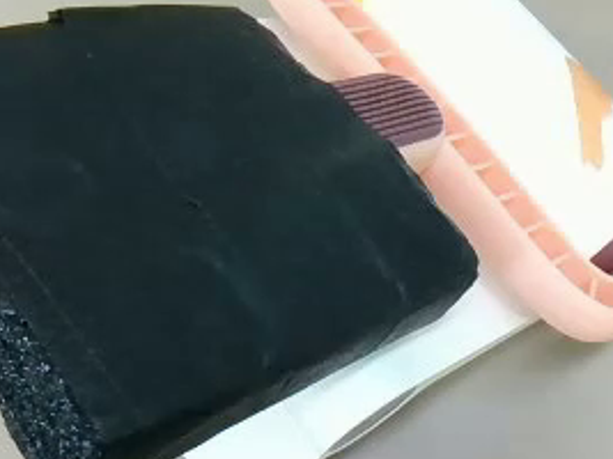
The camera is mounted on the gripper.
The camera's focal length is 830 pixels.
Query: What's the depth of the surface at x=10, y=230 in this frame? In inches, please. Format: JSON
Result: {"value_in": 4.2}
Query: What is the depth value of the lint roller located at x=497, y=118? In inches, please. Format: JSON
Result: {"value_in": 7.5}
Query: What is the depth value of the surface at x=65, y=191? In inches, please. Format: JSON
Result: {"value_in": 4.6}
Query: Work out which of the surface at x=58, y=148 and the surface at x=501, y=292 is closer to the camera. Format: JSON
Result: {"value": "surface at x=58, y=148"}
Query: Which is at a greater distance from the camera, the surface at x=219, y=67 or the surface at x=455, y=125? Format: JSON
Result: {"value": "surface at x=455, y=125"}
